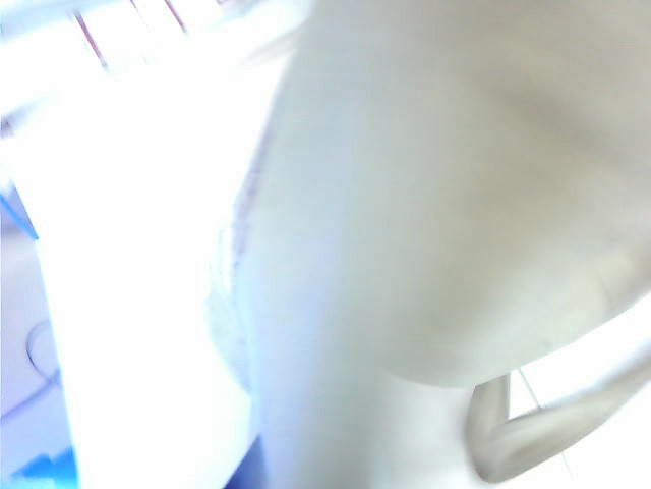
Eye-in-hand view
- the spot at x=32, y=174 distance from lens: 45 centimeters
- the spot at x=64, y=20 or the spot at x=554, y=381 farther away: The spot at x=64, y=20
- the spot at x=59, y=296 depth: 40 centimeters
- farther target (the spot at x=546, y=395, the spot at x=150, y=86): The spot at x=150, y=86
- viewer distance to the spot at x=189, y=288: 40 centimeters
